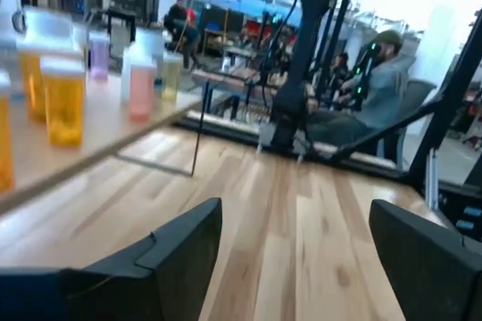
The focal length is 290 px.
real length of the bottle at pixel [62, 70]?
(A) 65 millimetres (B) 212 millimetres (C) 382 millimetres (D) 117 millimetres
A
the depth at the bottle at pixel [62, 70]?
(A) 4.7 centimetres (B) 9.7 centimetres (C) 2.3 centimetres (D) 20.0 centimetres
D
